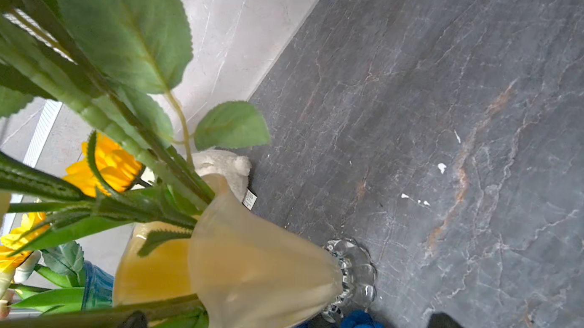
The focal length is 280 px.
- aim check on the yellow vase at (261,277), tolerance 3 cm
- no
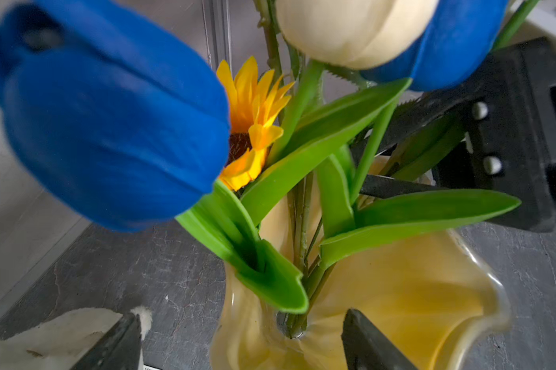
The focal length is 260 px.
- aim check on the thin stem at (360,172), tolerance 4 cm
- no
